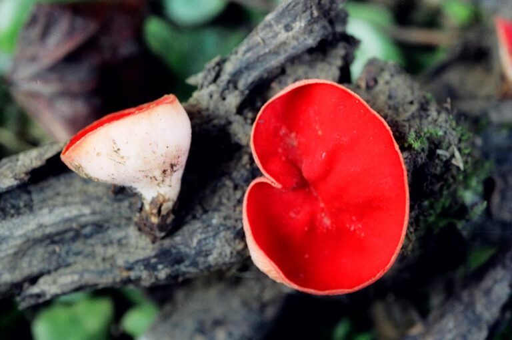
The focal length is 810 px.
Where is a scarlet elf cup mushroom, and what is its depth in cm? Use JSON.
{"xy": [325, 190], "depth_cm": 16.0}
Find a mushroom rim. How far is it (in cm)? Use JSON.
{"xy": [276, 185], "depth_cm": 15.4}
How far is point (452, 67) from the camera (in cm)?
22.5
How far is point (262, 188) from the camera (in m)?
0.16
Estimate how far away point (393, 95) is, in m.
0.17
